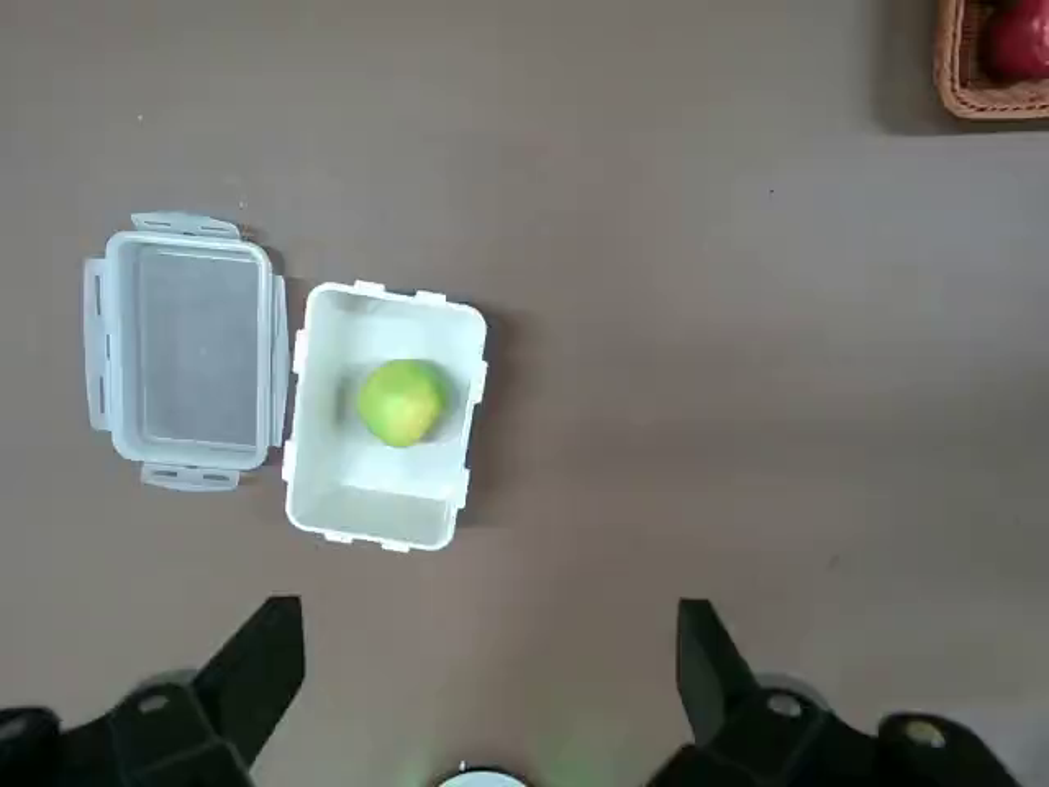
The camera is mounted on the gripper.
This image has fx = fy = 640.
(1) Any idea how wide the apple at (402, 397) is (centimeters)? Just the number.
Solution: 8.5
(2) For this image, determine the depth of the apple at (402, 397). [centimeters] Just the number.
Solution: 57.7
